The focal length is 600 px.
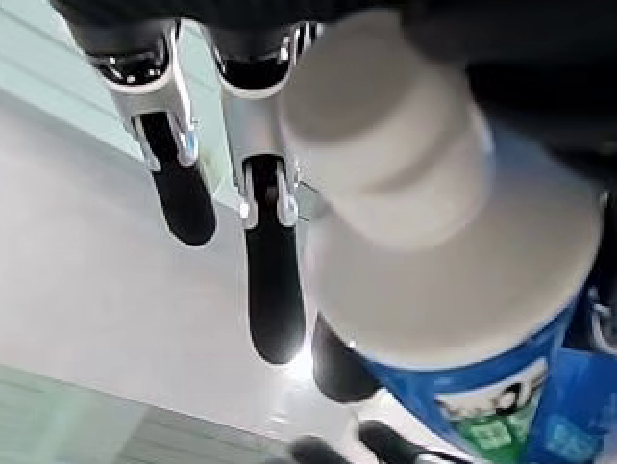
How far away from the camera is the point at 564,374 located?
0.335 feet

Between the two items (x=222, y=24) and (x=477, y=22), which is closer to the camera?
(x=477, y=22)

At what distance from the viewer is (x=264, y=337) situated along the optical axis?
15.7cm

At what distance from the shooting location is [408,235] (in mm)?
88

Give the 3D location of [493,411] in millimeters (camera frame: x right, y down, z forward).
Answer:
(33, 32, 103)

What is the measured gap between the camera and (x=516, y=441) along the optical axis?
10.7 centimetres

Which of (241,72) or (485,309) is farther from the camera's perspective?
(241,72)

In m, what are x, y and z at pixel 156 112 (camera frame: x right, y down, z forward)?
(-0.033, -0.026, 0.136)

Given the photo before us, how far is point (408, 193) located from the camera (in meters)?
0.079

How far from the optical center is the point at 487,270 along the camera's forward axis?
0.088 m

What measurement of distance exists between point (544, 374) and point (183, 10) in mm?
79

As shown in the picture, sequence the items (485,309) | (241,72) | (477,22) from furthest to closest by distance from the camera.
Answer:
1. (241,72)
2. (485,309)
3. (477,22)

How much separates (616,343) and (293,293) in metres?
0.079

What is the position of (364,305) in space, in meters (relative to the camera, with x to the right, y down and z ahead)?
(0.009, 0.012, 0.095)

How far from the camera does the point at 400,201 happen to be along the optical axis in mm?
80

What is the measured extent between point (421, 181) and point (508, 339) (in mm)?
28

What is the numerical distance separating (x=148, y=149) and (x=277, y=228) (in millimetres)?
36

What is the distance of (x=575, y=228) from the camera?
0.084 meters

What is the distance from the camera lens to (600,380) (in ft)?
0.362

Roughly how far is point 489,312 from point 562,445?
46mm

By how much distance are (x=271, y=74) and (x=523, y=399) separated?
0.076 m

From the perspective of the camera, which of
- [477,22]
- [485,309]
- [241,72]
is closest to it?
[477,22]

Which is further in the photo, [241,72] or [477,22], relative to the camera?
[241,72]
